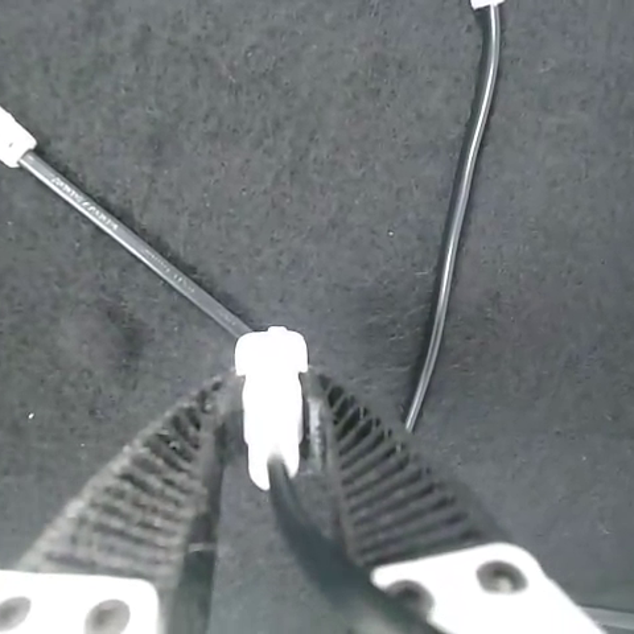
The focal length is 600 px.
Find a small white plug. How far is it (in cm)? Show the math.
Position in the image: (272, 357)
Edge pixels: (243, 408), (301, 408)
Size in pixels = 301 − 243 = 58 px
Physical size ≈ 1.2 cm
Distance from the camera = focal length × physical size ÷ size in pixels = 600 × 1.2 ÷ 58 = 12.4 cm
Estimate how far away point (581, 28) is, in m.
0.159
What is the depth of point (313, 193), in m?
0.162
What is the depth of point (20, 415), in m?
0.168
